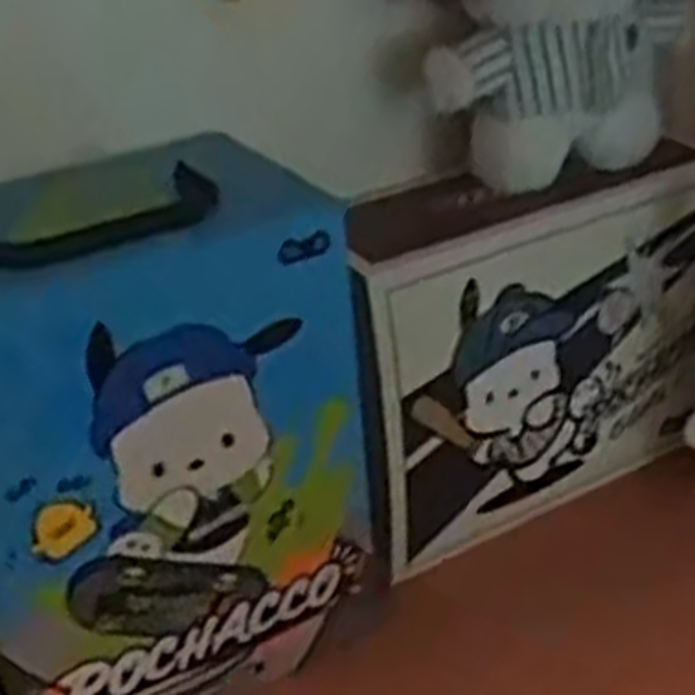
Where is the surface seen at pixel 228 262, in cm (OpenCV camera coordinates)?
(-4.9, -3.5, 50.9)

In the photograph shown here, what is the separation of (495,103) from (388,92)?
0.075 meters

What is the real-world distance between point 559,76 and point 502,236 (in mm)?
88

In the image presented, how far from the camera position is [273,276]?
520 millimetres

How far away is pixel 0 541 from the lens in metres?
0.504

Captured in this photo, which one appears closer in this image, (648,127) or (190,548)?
(190,548)

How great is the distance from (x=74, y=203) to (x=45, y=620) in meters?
0.179

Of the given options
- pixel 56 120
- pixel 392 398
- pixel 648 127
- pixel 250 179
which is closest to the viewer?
pixel 250 179

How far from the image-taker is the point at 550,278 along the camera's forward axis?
635mm

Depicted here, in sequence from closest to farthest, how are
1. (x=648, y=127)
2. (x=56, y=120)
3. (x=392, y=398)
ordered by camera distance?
1. (x=392, y=398)
2. (x=648, y=127)
3. (x=56, y=120)

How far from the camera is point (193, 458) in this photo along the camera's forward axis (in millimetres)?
533

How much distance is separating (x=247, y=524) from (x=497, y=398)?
164 millimetres

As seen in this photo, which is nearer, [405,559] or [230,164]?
[230,164]

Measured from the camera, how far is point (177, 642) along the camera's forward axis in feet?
1.871

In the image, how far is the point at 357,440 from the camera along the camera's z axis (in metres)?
0.591

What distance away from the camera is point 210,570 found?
563 millimetres

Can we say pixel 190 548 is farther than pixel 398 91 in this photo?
No

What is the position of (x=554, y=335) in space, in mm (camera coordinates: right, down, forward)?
(112, -7, 650)

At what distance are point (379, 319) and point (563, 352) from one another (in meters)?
0.127

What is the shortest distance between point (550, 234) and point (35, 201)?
10.19 inches

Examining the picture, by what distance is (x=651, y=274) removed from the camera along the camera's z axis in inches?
26.50

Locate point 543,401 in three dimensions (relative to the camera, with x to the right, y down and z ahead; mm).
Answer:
(109, 30, 668)

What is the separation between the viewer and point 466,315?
62.0 cm
